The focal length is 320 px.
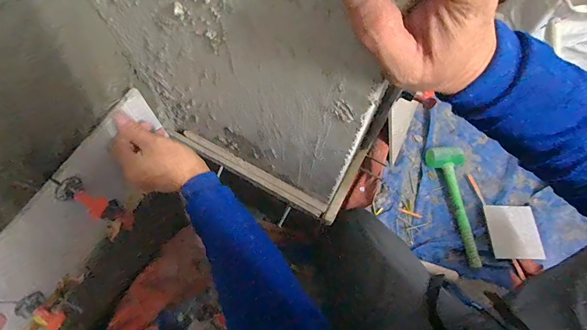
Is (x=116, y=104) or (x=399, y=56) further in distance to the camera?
(x=116, y=104)

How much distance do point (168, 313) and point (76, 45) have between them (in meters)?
0.605

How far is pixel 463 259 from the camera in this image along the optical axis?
2.818ft

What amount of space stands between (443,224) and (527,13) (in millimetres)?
805

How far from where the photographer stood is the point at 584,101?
0.230 metres

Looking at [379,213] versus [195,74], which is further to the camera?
[379,213]

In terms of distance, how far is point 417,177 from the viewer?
97.5 cm

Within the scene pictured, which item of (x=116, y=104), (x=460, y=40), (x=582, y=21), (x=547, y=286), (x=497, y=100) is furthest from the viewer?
(x=582, y=21)

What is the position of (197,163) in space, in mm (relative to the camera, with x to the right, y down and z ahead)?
(-127, -2, 424)

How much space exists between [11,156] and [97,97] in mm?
115

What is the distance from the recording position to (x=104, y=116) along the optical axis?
0.411 meters

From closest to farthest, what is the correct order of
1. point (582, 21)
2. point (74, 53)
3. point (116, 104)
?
point (74, 53), point (116, 104), point (582, 21)

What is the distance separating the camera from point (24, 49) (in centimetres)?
32.1

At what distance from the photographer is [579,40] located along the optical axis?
108.9cm

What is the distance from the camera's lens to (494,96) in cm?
22.9

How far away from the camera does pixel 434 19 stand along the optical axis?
166 millimetres

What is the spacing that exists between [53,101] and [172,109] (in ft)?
0.570

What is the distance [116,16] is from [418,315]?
2.044ft

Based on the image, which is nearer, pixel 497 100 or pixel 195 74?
pixel 497 100

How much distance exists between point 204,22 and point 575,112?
0.970 feet

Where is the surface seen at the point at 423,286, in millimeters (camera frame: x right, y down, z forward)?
(245, 229, 603)

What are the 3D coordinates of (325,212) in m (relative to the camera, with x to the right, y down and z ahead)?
(0.052, 0.079, 0.526)

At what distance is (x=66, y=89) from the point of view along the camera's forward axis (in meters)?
0.377
